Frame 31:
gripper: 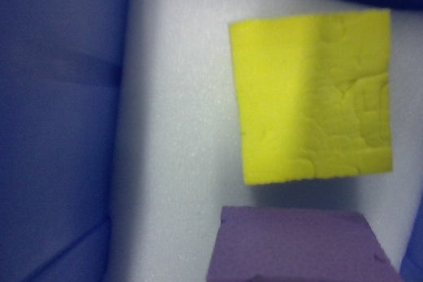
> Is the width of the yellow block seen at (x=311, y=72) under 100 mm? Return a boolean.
true
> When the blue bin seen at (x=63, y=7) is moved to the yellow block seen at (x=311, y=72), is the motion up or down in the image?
down
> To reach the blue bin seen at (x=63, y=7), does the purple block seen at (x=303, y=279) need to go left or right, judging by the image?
left
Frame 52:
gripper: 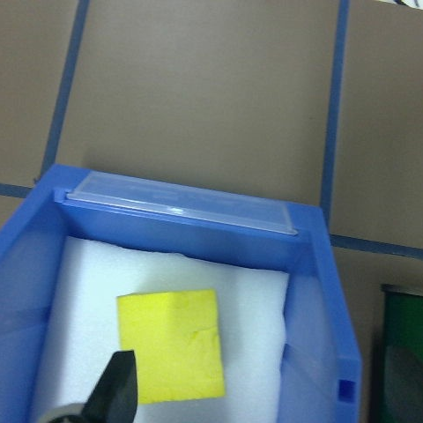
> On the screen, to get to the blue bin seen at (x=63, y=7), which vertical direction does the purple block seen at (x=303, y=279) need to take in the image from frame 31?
up
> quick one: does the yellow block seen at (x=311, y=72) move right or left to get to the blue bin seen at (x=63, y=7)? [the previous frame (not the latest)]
left
